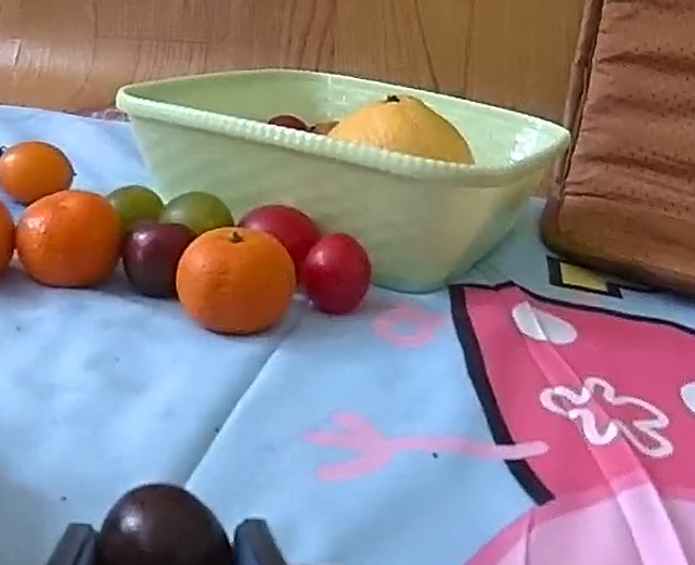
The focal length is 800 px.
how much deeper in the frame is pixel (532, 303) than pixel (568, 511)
11.8 cm

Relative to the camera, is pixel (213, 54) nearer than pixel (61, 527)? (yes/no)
no

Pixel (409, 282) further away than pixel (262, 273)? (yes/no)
yes

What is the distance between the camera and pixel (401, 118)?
31.2 cm

